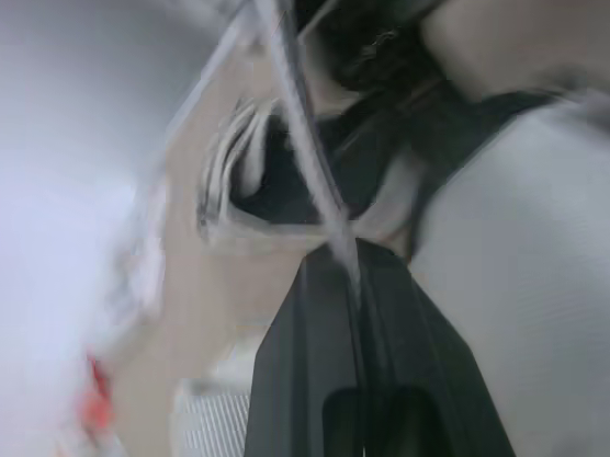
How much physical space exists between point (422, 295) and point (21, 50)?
0.990 metres

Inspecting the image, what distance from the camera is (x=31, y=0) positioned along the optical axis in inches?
31.87

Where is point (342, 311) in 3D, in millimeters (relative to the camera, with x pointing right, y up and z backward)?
(6, -13, -67)

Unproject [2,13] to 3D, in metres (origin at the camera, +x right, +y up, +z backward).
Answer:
(-0.561, 0.399, -0.800)

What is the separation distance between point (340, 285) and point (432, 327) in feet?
0.052

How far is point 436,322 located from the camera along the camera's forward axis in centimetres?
6.5

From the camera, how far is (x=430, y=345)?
63 mm

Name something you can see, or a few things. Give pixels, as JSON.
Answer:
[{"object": "loose white fabric strap", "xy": [308, 167]}]

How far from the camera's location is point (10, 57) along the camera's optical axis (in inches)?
31.82

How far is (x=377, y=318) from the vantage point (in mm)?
67

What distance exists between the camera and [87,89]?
32.99 inches

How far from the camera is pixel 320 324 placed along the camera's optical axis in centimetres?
6.5

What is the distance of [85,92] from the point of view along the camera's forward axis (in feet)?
2.747
